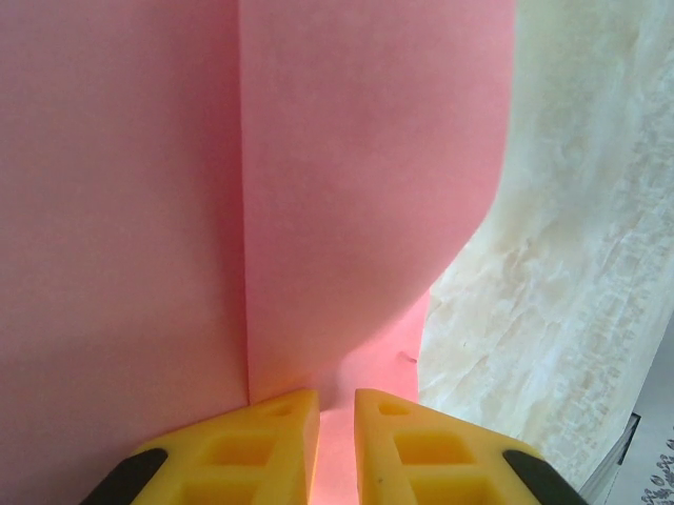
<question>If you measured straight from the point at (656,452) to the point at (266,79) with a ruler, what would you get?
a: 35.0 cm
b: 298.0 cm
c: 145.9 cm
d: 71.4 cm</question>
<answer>d</answer>
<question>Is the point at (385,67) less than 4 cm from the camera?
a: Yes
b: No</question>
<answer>b</answer>
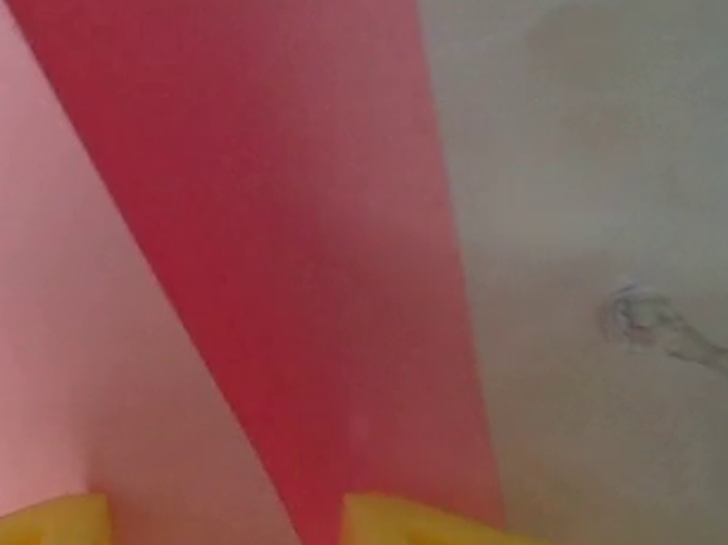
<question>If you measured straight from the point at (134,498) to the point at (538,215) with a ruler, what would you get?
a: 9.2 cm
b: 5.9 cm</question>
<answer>b</answer>
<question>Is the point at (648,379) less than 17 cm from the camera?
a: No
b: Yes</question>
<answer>b</answer>
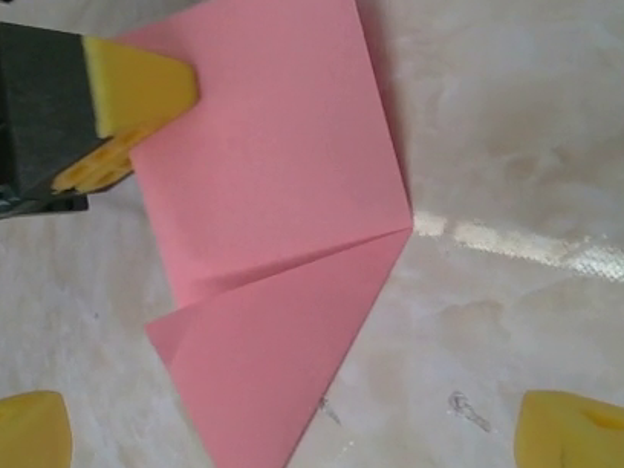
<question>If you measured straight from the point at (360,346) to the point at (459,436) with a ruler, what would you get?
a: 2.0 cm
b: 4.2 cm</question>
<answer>b</answer>
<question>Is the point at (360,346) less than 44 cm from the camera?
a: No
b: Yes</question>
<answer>b</answer>
